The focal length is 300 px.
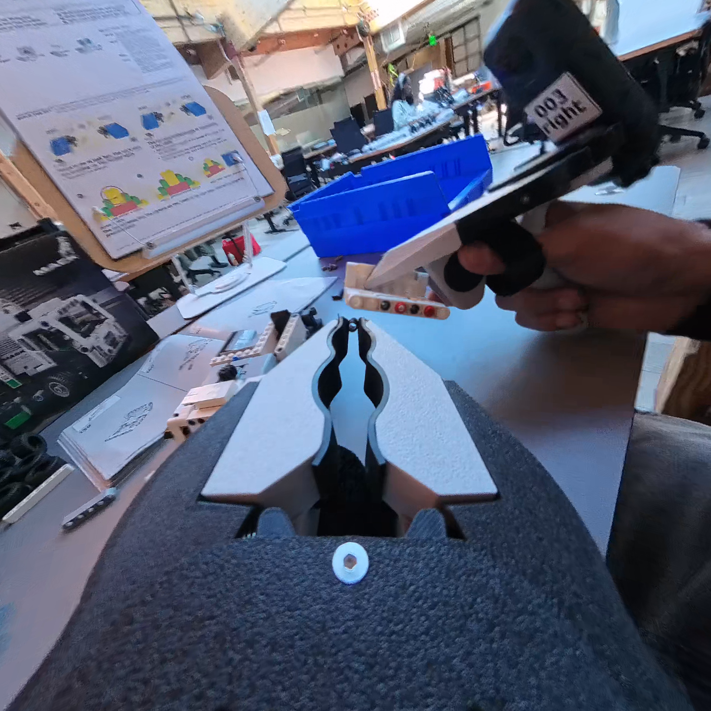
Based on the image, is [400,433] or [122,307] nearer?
[400,433]

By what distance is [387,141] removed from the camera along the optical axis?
3.20 m

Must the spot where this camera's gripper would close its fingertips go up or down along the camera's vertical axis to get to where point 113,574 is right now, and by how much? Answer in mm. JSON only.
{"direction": "down", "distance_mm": 52}

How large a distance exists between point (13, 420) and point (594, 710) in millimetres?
558

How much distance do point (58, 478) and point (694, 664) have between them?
514mm

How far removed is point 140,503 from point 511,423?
0.637 feet

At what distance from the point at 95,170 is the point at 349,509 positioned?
60.6 centimetres

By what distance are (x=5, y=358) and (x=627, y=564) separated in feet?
2.21

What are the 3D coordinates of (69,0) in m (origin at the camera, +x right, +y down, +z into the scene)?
(-0.460, -0.571, 0.480)

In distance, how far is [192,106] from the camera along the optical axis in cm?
51.5

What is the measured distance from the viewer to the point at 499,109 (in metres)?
4.14

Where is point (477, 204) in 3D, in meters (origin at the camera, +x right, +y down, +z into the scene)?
(0.072, -0.089, 0.177)

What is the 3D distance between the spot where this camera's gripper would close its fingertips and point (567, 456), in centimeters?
13.7

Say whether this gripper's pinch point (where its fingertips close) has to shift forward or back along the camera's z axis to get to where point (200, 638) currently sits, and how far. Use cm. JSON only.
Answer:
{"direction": "back", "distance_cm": 11.1}

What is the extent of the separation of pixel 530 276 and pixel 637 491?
0.799 feet

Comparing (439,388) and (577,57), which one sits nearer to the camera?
(439,388)

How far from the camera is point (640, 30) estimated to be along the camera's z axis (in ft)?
8.06

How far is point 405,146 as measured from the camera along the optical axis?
307.2cm

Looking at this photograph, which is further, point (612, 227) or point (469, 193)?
point (469, 193)

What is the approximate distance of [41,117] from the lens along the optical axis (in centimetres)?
43.5

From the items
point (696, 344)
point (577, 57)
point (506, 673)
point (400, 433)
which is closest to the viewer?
point (506, 673)

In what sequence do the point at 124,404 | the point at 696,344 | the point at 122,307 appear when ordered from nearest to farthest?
the point at 124,404 → the point at 122,307 → the point at 696,344

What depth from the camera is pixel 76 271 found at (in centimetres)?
42.0

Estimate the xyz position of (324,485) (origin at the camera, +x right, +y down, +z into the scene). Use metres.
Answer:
(-0.008, 0.032, 0.072)

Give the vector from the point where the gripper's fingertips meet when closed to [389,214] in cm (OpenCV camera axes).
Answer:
(5.0, -19.6, 29.4)

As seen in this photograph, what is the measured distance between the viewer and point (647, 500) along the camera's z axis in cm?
26.0

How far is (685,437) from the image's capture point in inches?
11.59
